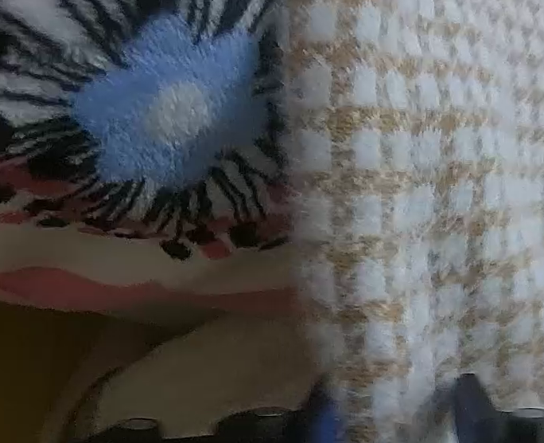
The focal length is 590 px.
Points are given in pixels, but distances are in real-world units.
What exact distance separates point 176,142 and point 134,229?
3.0cm

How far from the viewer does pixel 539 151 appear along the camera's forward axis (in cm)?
18.7

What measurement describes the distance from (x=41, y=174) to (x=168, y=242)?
0.04 m

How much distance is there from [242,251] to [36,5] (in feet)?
0.28

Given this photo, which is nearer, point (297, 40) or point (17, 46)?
point (17, 46)

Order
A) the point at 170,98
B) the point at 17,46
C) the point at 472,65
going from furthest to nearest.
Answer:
1. the point at 472,65
2. the point at 170,98
3. the point at 17,46

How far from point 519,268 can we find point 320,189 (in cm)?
7.6

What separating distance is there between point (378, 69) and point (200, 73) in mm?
38

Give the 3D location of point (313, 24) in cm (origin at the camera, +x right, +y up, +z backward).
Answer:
(0.7, 3.9, -11.4)

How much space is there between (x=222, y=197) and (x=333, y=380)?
49mm

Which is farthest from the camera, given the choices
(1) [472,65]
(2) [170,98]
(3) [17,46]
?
(1) [472,65]

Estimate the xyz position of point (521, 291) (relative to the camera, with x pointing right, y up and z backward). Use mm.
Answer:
(71, -20, -159)

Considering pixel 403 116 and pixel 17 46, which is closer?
pixel 17 46

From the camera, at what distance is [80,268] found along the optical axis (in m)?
0.16

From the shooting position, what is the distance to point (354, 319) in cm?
11.7

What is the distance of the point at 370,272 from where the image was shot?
0.12m

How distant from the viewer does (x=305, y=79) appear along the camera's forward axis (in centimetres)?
11.6

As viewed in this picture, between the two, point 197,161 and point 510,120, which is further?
point 510,120

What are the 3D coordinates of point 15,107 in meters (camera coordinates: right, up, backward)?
(-0.047, 0.021, -0.100)

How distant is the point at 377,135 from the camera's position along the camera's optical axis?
12.2cm

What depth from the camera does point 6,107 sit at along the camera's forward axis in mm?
99

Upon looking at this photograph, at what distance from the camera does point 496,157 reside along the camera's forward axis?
0.16 m

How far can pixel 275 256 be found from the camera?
0.535ft
